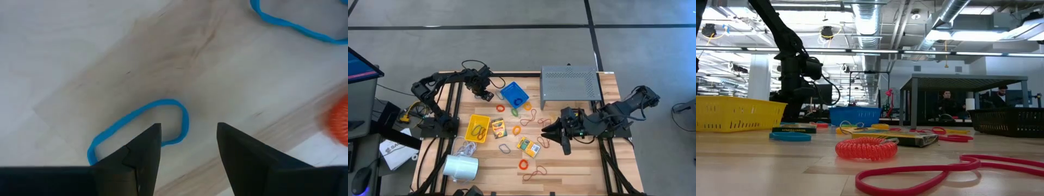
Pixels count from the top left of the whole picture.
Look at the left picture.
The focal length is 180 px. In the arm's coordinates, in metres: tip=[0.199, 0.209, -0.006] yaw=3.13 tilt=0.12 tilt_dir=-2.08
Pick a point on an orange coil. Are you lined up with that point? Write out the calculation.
Orange coil: pixel (339, 118)
Going straight down, the gripper lands at: (189, 125)
Offset right in the image ~ 0.108 m
Offset up in the image ~ 0.003 m
Image right, in the arm's axes = (cos(yaw), sin(yaw)) = (cos(3.13), sin(3.13)) = (-1.000, 0.012)
Image up, in the arm's axes = (-sin(yaw), cos(yaw)) = (-0.012, -1.000)
Move = offset right * image right + offset up * image up = 0.108 * (-1.000, 0.012) + 0.003 * (-0.012, -1.000) = (-0.108, -0.002) m
Goal = tip + move = (0.199, 0.209) + (-0.108, -0.002) = (0.091, 0.207) m
Length of the move = sqrt((-0.108)**2 + (-0.002)**2) = 0.108 m
Lined up (within 0.02 m)? 0.108 >= 0.02, so no
